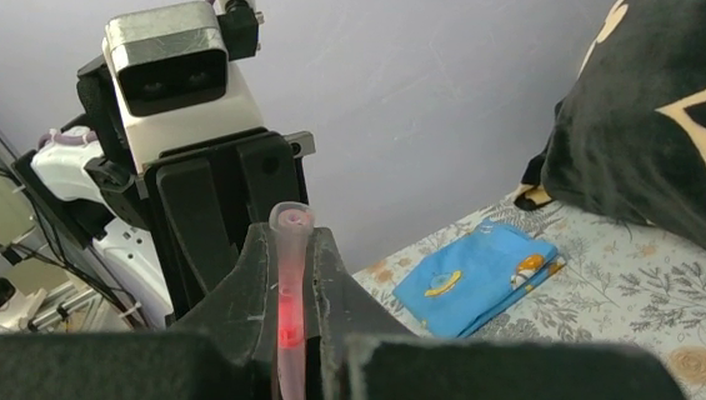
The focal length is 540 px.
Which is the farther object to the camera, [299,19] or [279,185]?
[299,19]

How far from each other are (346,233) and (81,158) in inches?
20.83

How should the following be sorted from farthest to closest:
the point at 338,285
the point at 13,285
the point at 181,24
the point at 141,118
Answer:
the point at 13,285 > the point at 141,118 > the point at 181,24 > the point at 338,285

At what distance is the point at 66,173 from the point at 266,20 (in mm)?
384

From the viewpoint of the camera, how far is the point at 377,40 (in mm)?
770

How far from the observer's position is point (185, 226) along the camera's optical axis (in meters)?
0.207

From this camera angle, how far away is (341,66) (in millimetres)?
778

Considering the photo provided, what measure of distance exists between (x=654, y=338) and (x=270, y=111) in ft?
1.767

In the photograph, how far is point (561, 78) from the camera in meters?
0.842

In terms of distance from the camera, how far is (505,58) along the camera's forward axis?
32.05 inches

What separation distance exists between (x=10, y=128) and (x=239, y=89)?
0.675 meters

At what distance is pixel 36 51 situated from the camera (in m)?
0.694

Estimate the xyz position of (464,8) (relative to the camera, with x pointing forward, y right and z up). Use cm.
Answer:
(77.2, 15.6, 27.3)

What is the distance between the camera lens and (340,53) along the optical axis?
76.9cm

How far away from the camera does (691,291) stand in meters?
0.571

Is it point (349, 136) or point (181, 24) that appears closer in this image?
point (181, 24)

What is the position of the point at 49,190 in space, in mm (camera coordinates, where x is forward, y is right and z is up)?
(516, -307, 9)

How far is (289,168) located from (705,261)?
0.540 metres

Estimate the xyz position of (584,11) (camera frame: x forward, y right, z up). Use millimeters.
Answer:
(805, 334, 275)

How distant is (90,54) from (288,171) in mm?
622

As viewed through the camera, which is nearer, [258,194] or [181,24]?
[181,24]

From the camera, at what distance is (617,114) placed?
57.6 cm

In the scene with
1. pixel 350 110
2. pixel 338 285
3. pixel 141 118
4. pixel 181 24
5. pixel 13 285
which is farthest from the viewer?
pixel 13 285
